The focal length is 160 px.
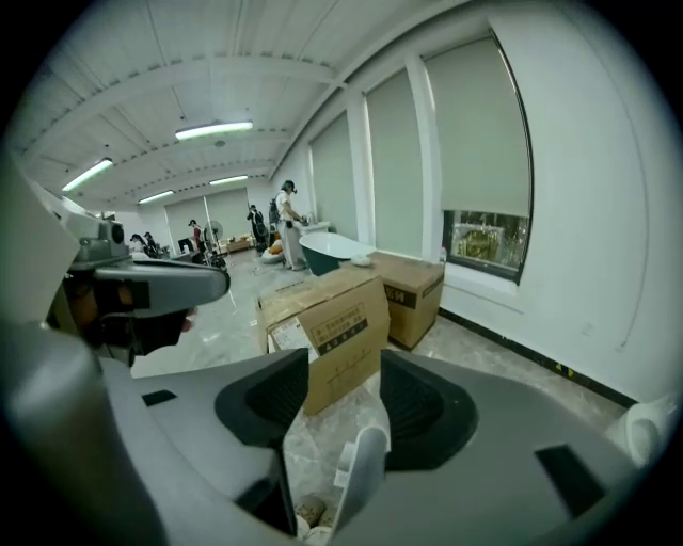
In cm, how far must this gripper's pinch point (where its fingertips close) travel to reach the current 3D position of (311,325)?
48.2

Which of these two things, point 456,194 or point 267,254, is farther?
point 267,254

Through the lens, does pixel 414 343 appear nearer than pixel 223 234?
Yes

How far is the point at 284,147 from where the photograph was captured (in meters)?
3.18

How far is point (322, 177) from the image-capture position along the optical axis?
2.67 meters

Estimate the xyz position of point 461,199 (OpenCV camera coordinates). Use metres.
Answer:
(0.968, -0.594, 1.078)

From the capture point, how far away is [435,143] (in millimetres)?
1031

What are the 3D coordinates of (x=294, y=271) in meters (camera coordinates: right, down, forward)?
(-0.901, -0.022, 2.907)

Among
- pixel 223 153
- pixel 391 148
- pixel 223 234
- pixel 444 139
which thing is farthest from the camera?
pixel 223 234

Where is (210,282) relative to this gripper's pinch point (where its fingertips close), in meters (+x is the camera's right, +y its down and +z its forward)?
(-0.098, -0.045, 0.001)

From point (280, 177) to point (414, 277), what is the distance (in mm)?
5024

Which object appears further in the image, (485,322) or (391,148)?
(391,148)

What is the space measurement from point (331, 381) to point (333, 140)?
2996 mm

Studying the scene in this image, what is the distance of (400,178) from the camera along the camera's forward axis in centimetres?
143.1

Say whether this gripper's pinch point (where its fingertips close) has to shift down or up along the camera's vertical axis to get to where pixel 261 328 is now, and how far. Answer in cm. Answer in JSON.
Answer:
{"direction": "down", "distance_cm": 17.2}

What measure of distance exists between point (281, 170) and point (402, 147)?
4.11 metres

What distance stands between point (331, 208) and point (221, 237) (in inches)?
186.59

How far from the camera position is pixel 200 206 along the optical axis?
4431mm

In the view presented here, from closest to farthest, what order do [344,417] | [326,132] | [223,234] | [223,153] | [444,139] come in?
[344,417]
[444,139]
[326,132]
[223,153]
[223,234]

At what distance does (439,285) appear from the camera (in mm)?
1065

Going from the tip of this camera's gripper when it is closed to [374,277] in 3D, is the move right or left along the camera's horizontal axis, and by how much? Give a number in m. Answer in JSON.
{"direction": "right", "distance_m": 0.151}

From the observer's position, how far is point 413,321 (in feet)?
3.07

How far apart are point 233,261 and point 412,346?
15.590ft

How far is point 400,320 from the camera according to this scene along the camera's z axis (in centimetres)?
100.9

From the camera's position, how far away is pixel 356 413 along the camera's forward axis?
2.280 ft

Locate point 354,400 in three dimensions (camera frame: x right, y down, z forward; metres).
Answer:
(0.067, 0.717, 0.764)

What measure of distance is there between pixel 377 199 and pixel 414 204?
1.660 feet
